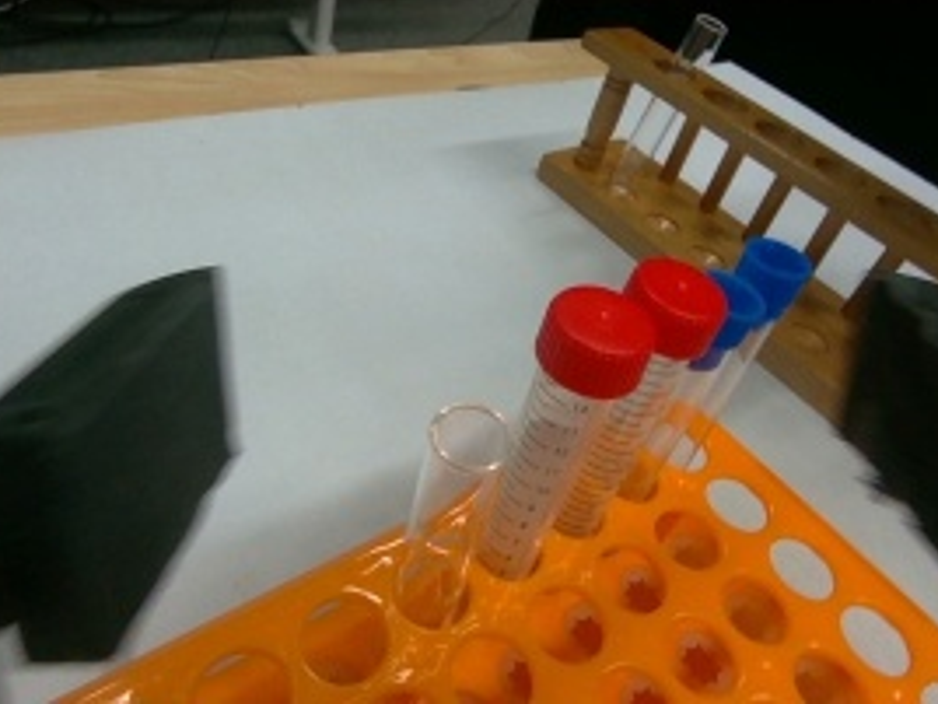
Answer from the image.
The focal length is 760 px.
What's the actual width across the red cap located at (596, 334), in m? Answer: 0.019
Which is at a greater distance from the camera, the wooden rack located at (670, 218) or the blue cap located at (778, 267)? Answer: wooden rack
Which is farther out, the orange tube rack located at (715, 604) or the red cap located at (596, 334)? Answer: orange tube rack
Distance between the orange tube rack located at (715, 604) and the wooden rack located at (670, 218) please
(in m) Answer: 0.239
